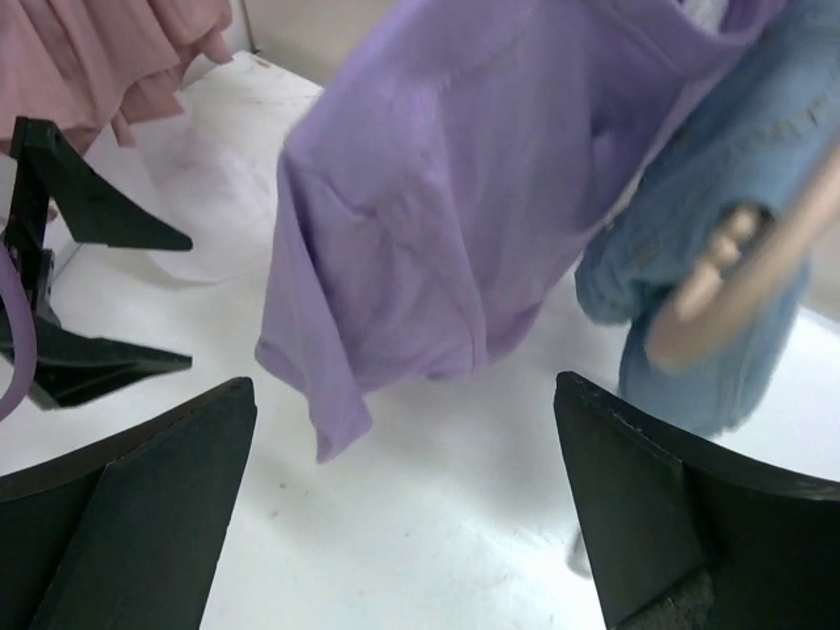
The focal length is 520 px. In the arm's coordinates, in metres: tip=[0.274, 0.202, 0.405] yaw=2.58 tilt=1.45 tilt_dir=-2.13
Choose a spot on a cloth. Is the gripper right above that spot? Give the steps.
Cloth: pixel (756, 137)
Where the gripper would land: (411, 571)
Gap right in the picture ≈ 0.144 m
Gap up in the picture ≈ 0.113 m
Picture right, in the arm's axes = (cos(yaw), sin(yaw)) = (cos(2.58), sin(2.58)) = (-0.846, 0.533)
Picture up, in the arm's axes = (-sin(yaw), cos(yaw)) = (-0.533, -0.846)
Move = gap right × picture right + gap up × picture up = 0.144 × (-0.846, 0.533) + 0.113 × (-0.533, -0.846) = (-0.182, -0.019) m
New position = tip + move = (0.274, 0.202) + (-0.182, -0.019) = (0.092, 0.183) m
Distance to move = √((-0.182)² + (-0.019)²) = 0.183 m
Lined up (within 0.02 m)? 0.183 ≥ 0.02, so no
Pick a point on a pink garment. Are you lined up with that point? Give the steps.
Pink garment: pixel (85, 64)
Where the gripper would land: (411, 571)
Gap right in the picture ≈ -0.239 m
Gap up in the picture ≈ 0.297 m
Picture right, in the arm's axes = (cos(yaw), sin(yaw)) = (cos(2.58), sin(2.58)) = (-0.846, 0.533)
Picture up, in the arm's axes = (-sin(yaw), cos(yaw)) = (-0.533, -0.846)
Move = gap right × picture right + gap up × picture up = -0.239 × (-0.846, 0.533) + 0.297 × (-0.533, -0.846) = (0.044, -0.379) m
New position = tip + move = (0.274, 0.202) + (0.044, -0.379) = (0.318, -0.177) m
Distance to move = √(0.044² + (-0.379)²) = 0.382 m
Lined up (within 0.02 m)? 0.382 ≥ 0.02, so no
